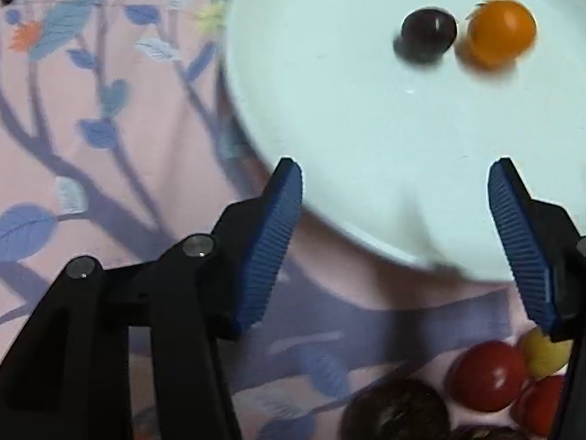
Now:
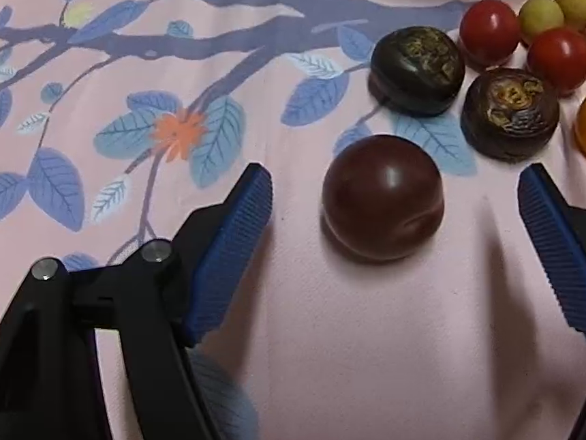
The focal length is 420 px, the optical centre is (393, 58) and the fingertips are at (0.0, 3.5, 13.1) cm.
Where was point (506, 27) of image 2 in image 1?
[511, 382]
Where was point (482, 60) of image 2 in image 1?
[472, 412]
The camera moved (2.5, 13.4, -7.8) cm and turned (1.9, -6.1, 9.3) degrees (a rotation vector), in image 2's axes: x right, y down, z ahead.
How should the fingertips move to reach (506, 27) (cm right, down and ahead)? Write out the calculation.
Match in image 1: (511, 382)
Lens distortion: too large to triangulate
Depth ~ 18.6 cm
Right of the camera ~ 5.2 cm
Down from the camera ~ -1.4 cm
Offset = (right, down, depth) - fingertips = (5.2, -1.4, 18.6) - (0.0, 3.5, 13.1) = (5.2, -4.9, 5.5) cm
If I closed now, would that point be between the fingertips? no
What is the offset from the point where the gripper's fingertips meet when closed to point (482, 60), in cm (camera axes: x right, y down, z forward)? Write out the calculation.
Match in image 1: (472, 412)
Lens distortion: too large to triangulate
Depth ~ 18.7 cm
Right of the camera = (x - centre x) * depth / focal length = (482 - 393) * 18.7 / 420 = 4.0 cm
Down from the camera = (y - centre y) * depth / focal length = (60 - 58) * 18.7 / 420 = 0.1 cm
Offset = (right, down, depth) - fingertips = (4.0, 0.1, 18.7) - (0.0, 3.5, 13.1) = (4.0, -3.4, 5.6) cm
If I closed now, would that point be between the fingertips? no
